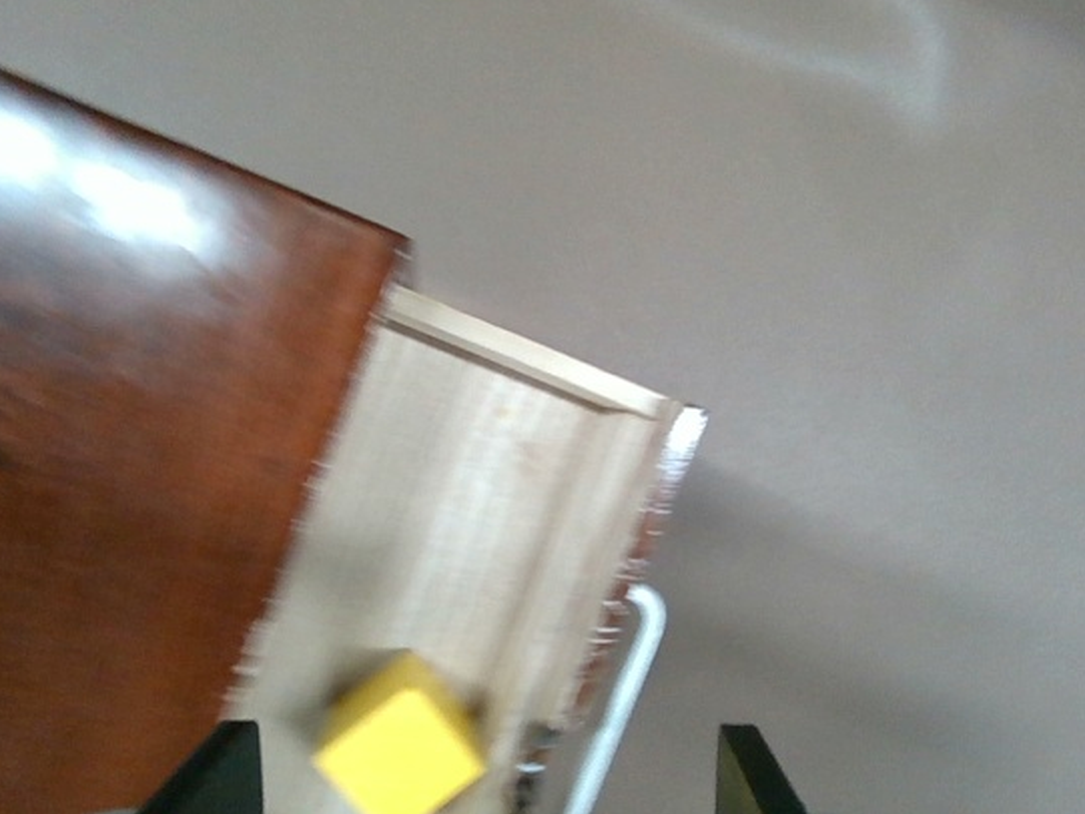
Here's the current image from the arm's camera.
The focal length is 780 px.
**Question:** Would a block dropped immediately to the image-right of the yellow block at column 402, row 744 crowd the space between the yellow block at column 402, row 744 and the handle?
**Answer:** yes

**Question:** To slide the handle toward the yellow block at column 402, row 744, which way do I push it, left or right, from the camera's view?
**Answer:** left

